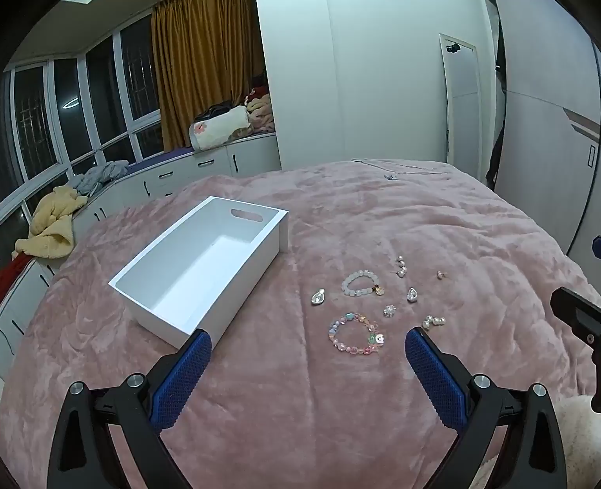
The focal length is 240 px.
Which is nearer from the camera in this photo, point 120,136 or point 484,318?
point 484,318

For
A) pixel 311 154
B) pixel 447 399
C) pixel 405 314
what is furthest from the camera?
pixel 311 154

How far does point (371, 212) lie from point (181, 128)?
80.00 inches

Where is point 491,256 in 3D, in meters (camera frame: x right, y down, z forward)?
(0.408, 0.017, 0.397)

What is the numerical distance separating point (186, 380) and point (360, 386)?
0.26m

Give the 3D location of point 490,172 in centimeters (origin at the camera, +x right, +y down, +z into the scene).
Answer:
(161.7, -66.1, 152.9)

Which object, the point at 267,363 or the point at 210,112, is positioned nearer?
the point at 267,363

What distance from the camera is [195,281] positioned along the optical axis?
1.414 feet

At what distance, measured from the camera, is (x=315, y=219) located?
0.60 meters

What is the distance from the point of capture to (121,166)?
1.60 meters

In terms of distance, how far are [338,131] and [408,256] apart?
3.677 feet

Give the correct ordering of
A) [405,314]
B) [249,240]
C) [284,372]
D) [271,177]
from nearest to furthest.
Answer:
[284,372], [405,314], [249,240], [271,177]

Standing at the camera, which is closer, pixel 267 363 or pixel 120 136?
pixel 267 363

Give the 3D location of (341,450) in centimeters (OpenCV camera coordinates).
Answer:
(4.6, 23.3, 19.7)

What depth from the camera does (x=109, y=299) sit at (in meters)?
0.44

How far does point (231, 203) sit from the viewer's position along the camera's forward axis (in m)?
0.48

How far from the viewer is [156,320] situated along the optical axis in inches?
10.40

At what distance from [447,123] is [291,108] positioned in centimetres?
110.0

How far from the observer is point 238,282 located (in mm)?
348

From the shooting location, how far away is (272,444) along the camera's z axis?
0.21 metres

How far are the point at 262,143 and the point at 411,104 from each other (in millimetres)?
1067

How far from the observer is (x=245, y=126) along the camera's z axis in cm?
151.4

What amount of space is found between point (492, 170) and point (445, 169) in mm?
1318
